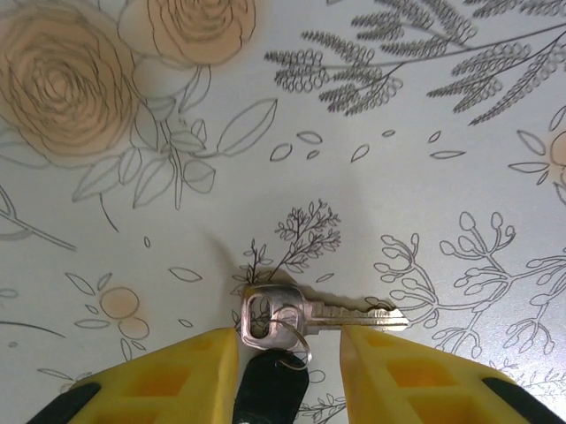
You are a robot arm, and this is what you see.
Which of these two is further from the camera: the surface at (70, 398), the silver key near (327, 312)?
the silver key near (327, 312)
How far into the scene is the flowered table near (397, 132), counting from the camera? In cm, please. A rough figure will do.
9 centimetres
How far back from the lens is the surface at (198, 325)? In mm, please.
111 millimetres
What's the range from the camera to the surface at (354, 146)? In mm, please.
94 millimetres
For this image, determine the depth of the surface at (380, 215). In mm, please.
100 millimetres
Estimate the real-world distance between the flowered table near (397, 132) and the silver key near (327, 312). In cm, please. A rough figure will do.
6 centimetres
